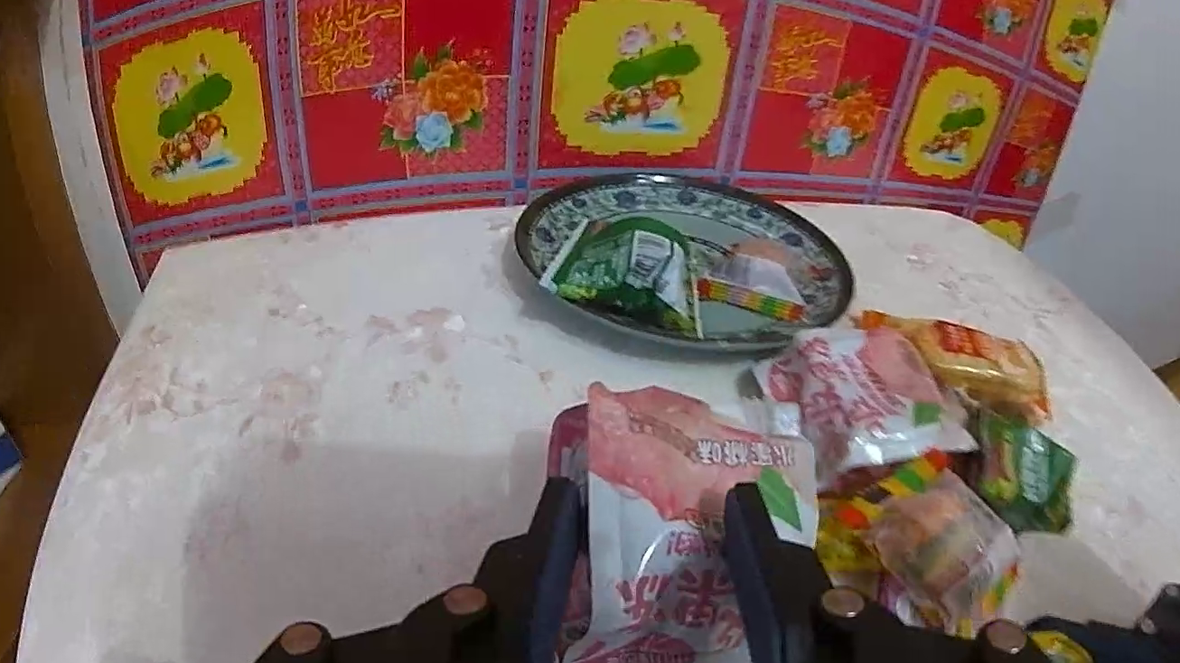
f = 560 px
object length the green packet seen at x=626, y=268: 6.0 centimetres.
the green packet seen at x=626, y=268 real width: 4.3 centimetres.
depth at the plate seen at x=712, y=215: 33.9 centimetres.
